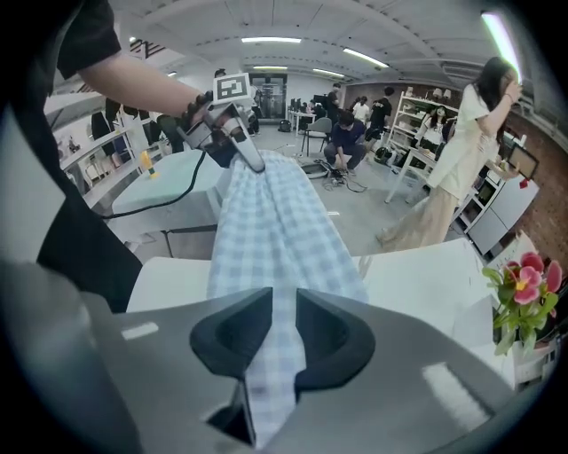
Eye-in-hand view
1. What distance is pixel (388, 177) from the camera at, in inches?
I'd say 87.7 inches.
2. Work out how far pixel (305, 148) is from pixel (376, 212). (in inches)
My estimate is 89.6 inches.
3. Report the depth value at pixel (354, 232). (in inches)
Estimated at 47.0 inches.
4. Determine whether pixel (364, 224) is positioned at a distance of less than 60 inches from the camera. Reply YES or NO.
YES.
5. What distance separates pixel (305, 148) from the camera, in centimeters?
Maybe 288.8 centimeters.
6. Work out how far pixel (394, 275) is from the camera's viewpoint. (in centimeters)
Its depth is about 14.2 centimeters.
